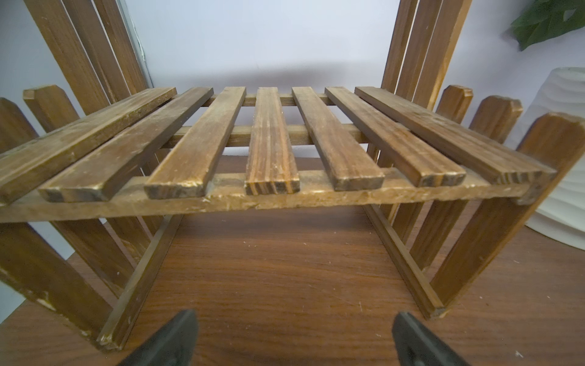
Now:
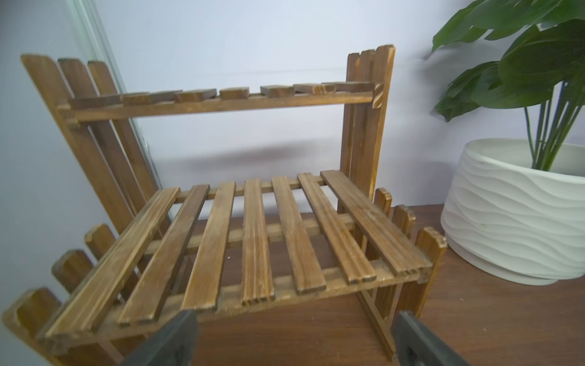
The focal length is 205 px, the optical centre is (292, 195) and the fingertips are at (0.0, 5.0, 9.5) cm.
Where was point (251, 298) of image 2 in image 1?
[262, 181]
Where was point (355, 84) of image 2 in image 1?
out of view
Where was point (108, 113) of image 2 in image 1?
out of view
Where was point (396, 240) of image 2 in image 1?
[485, 143]
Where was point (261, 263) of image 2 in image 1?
[279, 149]
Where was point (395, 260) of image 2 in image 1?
[493, 161]
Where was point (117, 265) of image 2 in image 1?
[69, 137]
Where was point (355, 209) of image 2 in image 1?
[411, 115]
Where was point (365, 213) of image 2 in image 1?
[426, 119]
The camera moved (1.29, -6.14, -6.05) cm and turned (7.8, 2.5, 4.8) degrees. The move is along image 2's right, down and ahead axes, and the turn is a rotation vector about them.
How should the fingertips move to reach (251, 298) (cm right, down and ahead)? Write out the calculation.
In image 1: (262, 181)
Lens distortion: small, but non-square pixels can throw off triangulation
Depth by eye ≈ 15.1 cm
Right of the camera ≈ -3.0 cm
Down from the camera ≈ 7.0 cm
Offset = (right, down, depth) - fingertips = (-3.0, 7.0, 15.1) - (0.0, 5.0, 9.5) = (-3.0, 2.0, 5.6) cm
Is that point where the fingertips would close? no
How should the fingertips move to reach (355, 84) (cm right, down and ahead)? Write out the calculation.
In image 1: out of view, so can't triangulate
Depth by eye ≈ 18.9 cm
Right of the camera ≈ 5.8 cm
Down from the camera ≈ -9.6 cm
Offset = (right, down, depth) - fingertips = (5.8, -9.6, 18.9) - (0.0, 5.0, 9.5) = (5.8, -14.6, 9.4) cm
Is that point where the fingertips would close? no
